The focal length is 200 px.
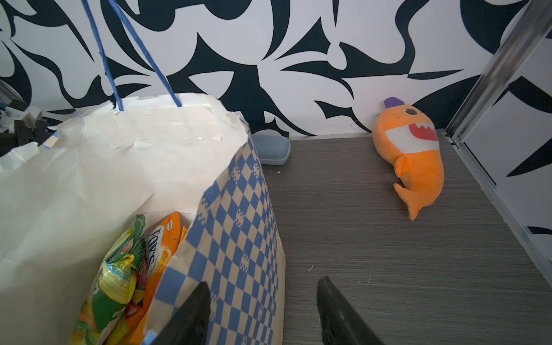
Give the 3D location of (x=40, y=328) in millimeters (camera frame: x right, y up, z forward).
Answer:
(-263, -163, 201)

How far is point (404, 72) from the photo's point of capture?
0.443 meters

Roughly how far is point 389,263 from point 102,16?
0.707 m

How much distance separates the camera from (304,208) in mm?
403

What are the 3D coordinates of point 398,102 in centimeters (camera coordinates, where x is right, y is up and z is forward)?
(26.3, 14.0, 44.0)

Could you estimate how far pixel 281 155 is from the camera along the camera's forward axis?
455 millimetres

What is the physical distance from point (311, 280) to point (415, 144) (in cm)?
29.8

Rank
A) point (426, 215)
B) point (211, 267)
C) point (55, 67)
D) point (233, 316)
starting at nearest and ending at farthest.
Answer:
1. point (211, 267)
2. point (233, 316)
3. point (426, 215)
4. point (55, 67)

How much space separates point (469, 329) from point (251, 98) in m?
0.542

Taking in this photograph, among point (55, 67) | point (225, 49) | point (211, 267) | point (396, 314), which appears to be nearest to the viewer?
point (211, 267)

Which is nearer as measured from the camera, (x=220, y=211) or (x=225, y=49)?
(x=220, y=211)

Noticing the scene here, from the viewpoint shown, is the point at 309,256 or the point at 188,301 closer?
the point at 188,301

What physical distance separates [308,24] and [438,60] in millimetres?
276

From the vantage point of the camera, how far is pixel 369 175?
436mm

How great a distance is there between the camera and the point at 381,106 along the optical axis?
49.7 cm

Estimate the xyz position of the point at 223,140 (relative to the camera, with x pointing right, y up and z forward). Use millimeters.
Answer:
(-59, 33, 212)

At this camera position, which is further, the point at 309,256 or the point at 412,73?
the point at 412,73

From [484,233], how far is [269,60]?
0.494m

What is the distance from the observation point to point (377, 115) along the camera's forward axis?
1.664 ft

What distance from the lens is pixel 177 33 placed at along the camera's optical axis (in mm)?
409

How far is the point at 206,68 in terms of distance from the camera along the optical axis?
45.9 cm

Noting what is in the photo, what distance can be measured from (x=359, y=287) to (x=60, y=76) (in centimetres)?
82.9

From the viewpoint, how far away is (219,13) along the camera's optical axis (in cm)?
38.2
